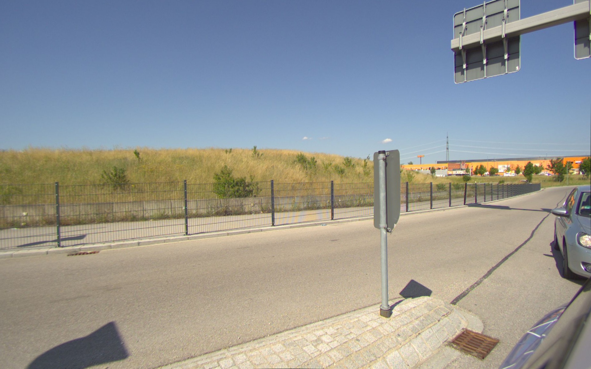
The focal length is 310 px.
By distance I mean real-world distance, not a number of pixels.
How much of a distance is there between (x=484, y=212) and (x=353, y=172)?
16.6 metres

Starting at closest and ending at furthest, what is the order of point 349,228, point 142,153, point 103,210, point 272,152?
point 349,228 < point 103,210 < point 142,153 < point 272,152

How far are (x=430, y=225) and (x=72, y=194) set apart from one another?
1444 cm

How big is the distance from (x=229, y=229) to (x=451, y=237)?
585 cm

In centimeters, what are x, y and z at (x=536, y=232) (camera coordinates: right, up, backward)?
(719, -145, -896)

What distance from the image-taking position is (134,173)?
662 inches

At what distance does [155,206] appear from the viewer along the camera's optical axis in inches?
470

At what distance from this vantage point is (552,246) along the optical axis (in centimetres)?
702

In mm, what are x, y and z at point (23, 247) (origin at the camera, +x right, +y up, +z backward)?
(-5310, -1266, -6054)

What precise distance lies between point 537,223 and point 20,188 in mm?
19438

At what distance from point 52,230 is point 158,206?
334 centimetres

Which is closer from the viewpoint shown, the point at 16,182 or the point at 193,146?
the point at 16,182

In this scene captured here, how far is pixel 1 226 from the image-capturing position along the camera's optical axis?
31.2 ft

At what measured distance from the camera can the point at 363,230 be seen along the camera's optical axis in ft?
28.7

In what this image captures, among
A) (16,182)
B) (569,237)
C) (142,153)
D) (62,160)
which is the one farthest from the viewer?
(142,153)

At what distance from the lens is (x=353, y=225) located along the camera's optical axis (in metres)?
9.78

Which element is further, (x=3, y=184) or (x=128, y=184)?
(x=128, y=184)

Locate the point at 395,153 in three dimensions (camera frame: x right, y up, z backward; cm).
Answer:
(96, 24, -281)

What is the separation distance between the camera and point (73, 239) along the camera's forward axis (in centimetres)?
758

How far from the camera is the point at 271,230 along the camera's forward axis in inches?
338

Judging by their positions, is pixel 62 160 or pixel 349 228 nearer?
pixel 349 228

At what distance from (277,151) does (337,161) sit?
7.40 m

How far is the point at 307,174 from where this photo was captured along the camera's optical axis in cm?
2520
